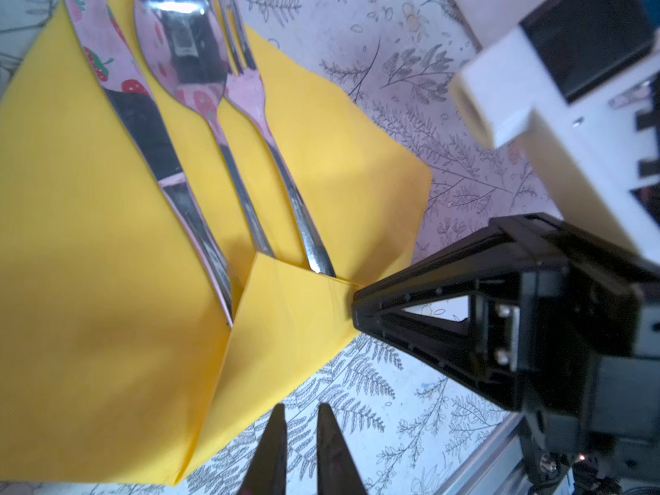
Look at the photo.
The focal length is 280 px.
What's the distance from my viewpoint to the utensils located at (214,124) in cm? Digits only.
12.6

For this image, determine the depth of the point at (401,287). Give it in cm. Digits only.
13.6

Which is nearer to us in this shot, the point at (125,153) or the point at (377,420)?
point at (125,153)

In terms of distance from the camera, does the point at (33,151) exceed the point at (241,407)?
no

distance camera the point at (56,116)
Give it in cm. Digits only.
9.8

